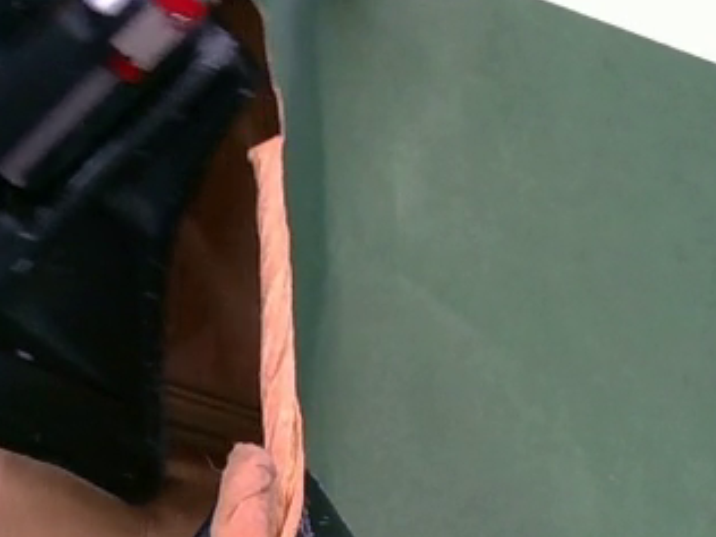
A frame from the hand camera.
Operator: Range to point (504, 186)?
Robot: 0.359 metres
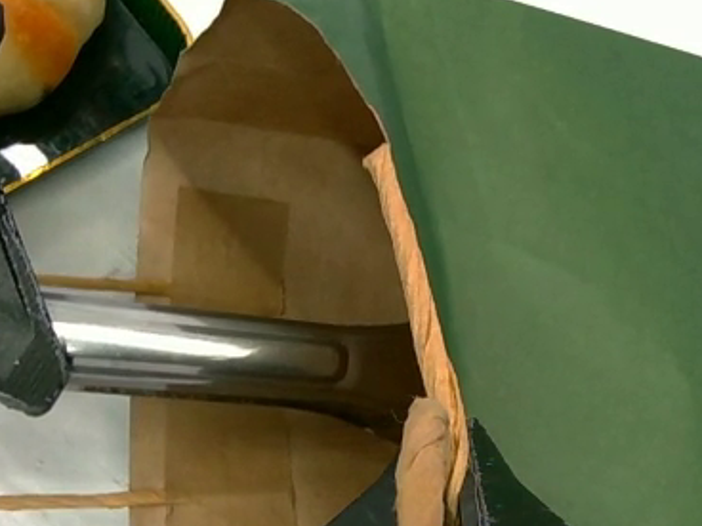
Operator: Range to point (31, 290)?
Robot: 0.180 metres
